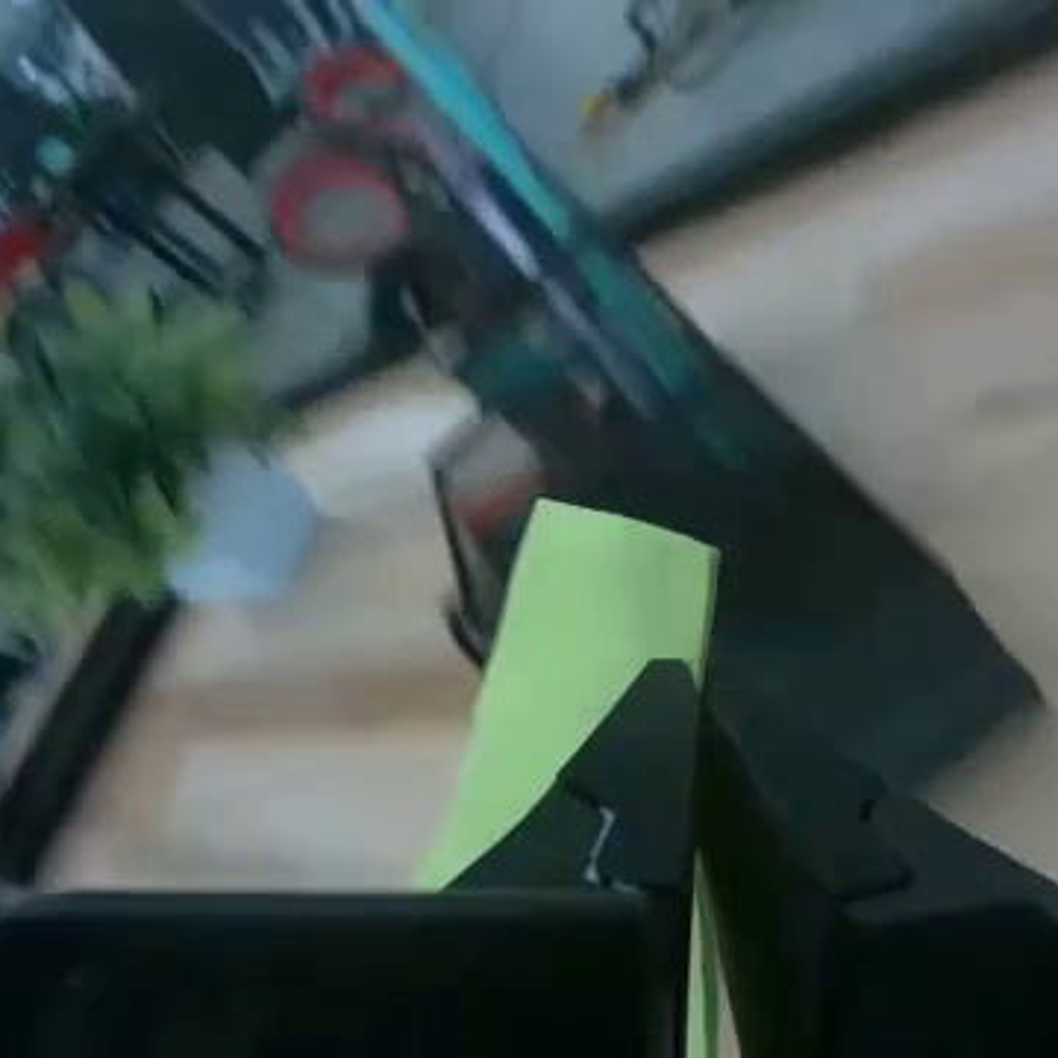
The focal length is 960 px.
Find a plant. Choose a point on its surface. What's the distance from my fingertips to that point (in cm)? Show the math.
Where the fingertips would meet: pixel (698, 694), depth ≈ 10.9 cm
Plant: pixel (101, 409), depth ≈ 40.6 cm
Forward = object depth - fingertip depth = 40.6 - 10.9 = 29.7 cm
Right of the fingertips ≈ -22.6 cm
Down from the fingertips ≈ -7.0 cm
Straight-line distance = √(forward² + right² + down²) = √(29.7² + (-22.6)² + (-7.0)²) = 38.0 cm
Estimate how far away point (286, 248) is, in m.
0.30
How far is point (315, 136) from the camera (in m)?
0.30
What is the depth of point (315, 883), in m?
0.33
